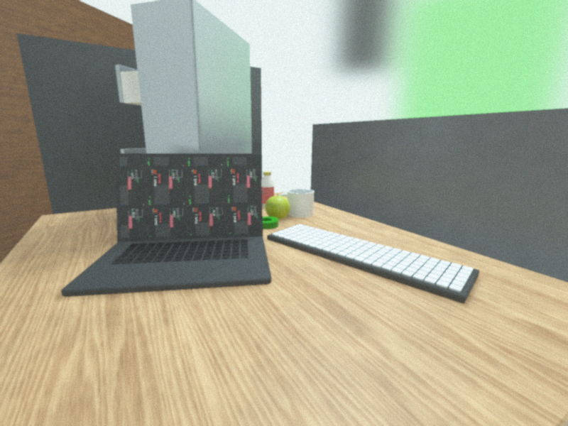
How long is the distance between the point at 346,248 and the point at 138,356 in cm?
43.9

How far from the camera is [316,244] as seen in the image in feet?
2.14

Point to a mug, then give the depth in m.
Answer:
[300, 202], 0.924 m

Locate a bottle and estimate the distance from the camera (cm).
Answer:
(267, 187), 104.4 cm

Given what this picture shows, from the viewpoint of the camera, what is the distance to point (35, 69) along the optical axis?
40.51 inches

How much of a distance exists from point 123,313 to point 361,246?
47.0 cm

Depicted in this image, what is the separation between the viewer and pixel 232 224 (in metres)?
0.71

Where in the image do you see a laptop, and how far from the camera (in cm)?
[182,226], 69.2 cm

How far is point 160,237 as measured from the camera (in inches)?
26.95

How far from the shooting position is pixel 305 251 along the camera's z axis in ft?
2.13

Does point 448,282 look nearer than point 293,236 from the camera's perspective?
Yes

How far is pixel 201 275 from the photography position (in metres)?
0.51

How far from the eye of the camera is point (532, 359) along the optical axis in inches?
13.31

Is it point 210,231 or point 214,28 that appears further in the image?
point 214,28

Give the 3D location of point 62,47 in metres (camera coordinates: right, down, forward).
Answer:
(-0.813, -0.605, 1.053)

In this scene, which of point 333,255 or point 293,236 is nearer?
point 333,255

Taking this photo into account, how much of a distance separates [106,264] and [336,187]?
970mm

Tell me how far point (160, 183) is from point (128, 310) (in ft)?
1.13

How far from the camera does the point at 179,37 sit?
67.7 cm

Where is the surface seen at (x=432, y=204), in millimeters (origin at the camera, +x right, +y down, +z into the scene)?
(471, -26, 910)
